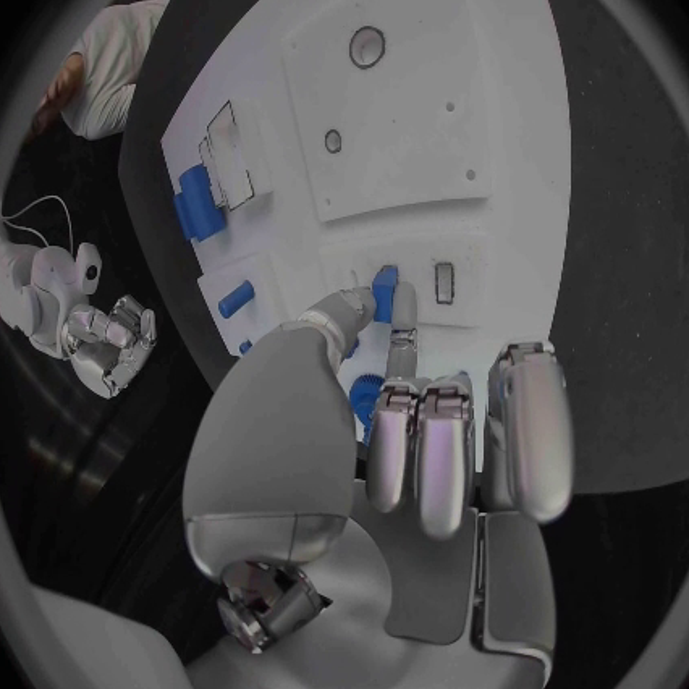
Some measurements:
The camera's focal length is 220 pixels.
Judging by eye, point (288, 151) is 5.4 in from the camera.
In the real scene, point (269, 285) and point (267, 314) are separated by 1.1 in, point to point.
Between point (206, 253) and point (240, 264), the greater distance from the camera belongs to point (206, 253).
The camera sees point (515, 325) at a depth of 4.7 in.
The distance separating point (240, 264) and point (206, 253) is roughly 3.4 in.
From the viewpoint of this photo, point (267, 314) is 8.5 in away.
In camera coordinates, point (269, 285) has a depth of 7.8 in.
